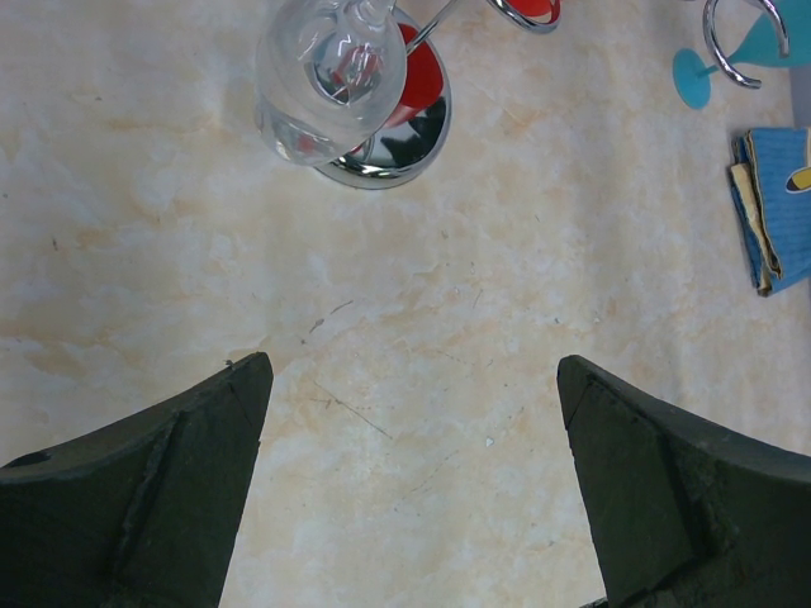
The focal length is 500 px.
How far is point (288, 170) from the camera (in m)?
0.347
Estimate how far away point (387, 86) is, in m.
0.241
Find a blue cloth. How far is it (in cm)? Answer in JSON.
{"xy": [773, 202], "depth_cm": 63.1}
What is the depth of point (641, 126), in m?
0.544
